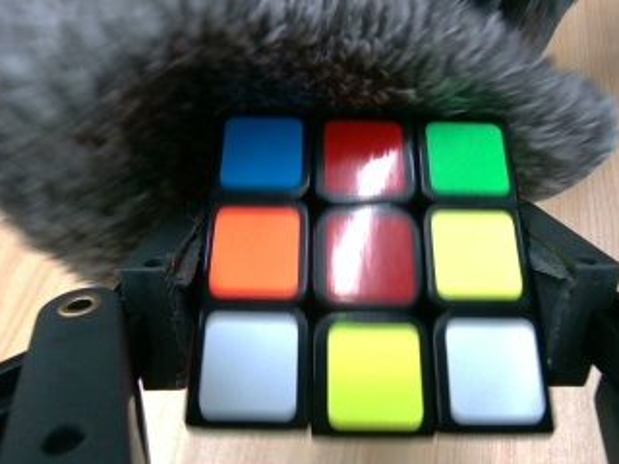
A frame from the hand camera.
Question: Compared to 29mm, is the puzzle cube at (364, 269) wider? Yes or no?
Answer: Yes.

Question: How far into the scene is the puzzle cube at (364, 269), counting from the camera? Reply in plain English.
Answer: In this image, the depth of the puzzle cube at (364, 269) is roughly 80mm.

